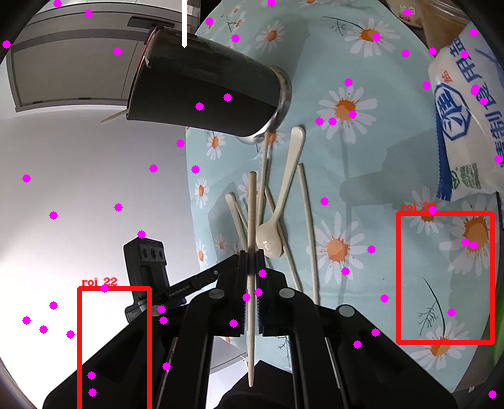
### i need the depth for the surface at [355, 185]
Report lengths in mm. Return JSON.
{"value_mm": 152}

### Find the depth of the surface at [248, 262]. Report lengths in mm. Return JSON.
{"value_mm": 117}

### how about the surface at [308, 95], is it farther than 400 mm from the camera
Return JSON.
{"value": false}

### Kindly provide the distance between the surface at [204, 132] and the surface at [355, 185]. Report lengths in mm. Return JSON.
{"value_mm": 305}

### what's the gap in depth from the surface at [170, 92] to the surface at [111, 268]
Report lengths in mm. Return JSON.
{"value_mm": 917}

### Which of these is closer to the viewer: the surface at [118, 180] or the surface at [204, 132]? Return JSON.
{"value": "surface at [204, 132]"}

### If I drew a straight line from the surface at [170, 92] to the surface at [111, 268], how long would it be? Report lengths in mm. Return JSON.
{"value_mm": 1385}

